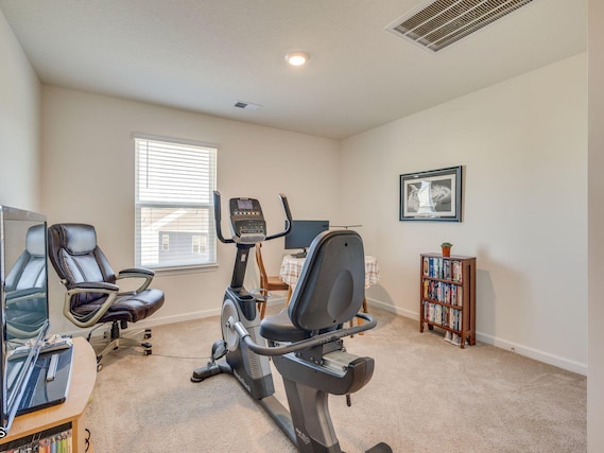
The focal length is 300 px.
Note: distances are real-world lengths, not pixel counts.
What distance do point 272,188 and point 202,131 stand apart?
1.12m

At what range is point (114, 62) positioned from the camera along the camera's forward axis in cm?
231

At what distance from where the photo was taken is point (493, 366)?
2.50m

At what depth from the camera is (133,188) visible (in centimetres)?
312

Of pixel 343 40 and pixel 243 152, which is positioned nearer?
pixel 343 40

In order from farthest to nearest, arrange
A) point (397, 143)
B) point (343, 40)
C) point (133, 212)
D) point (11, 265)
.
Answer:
1. point (397, 143)
2. point (133, 212)
3. point (343, 40)
4. point (11, 265)

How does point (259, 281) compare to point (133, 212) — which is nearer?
point (133, 212)

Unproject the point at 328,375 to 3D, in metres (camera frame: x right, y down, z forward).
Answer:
(0.11, 0.63, 1.30)

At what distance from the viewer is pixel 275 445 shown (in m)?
1.58

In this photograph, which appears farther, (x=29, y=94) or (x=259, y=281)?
(x=259, y=281)

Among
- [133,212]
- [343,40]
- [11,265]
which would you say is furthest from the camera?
[133,212]

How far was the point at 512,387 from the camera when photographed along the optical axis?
2.19 m

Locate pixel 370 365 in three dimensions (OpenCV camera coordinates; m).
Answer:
(0.29, 0.59, 1.29)

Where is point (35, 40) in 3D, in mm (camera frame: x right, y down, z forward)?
(-1851, -1288, 2013)

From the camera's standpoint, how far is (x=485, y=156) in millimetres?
2971

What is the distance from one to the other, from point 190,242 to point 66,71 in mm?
1935

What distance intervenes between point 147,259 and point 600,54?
3.64m

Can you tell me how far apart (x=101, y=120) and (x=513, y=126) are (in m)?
3.89

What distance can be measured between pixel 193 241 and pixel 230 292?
1629 millimetres

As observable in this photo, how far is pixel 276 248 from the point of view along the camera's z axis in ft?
13.5

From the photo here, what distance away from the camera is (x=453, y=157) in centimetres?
323

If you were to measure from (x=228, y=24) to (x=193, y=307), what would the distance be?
2843 millimetres

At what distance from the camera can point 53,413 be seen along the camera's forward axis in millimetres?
1025
